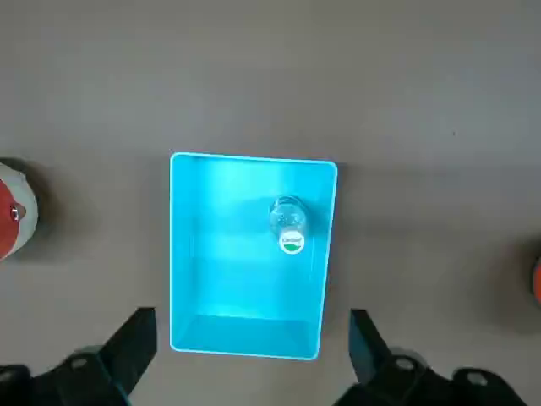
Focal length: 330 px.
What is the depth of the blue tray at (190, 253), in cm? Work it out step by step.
True size ~ 33.2 cm
Edge pixels: (242, 355), (254, 157)
Apparent size = sqrt((254 - 242)**2 + (355 - 157)**2) = 198 px
Distance = focal length * true size / apparent size = 330 * 33.2 / 198 = 55.3 cm
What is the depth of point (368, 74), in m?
0.539
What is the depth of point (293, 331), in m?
0.594
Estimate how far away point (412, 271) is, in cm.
60.2
